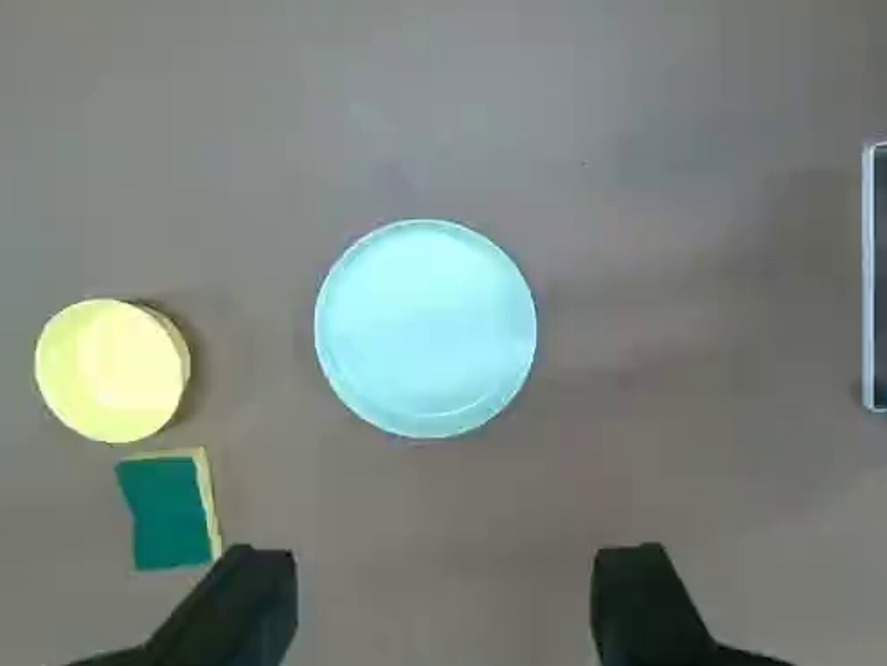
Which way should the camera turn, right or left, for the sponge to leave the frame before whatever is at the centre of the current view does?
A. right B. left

A

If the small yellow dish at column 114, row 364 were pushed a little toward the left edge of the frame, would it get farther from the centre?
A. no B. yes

B

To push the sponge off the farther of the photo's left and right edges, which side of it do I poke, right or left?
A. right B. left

B

